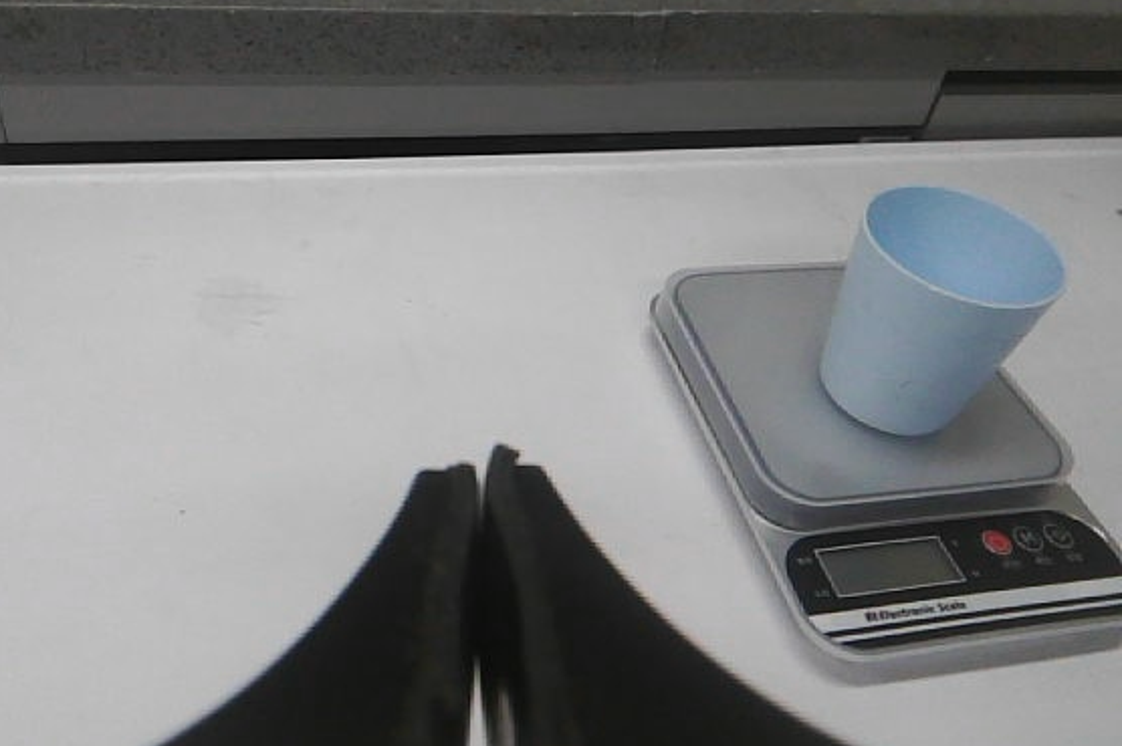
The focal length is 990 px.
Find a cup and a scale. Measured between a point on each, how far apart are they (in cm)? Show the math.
Cup: pixel (917, 343), depth ≈ 37.4 cm
Scale: pixel (945, 549), depth ≈ 39.3 cm
Offset across the image ≈ 8.3 cm
Depth offset = 39.3 - 37.4 = 1.9 cm
Total distance = sqrt(offset across the image^2 + depth offset^2) = sqrt(8.3^2 + 1.9^2) = 8.5 cm
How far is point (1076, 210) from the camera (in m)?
0.624
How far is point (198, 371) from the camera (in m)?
0.444
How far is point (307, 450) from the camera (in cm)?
41.5
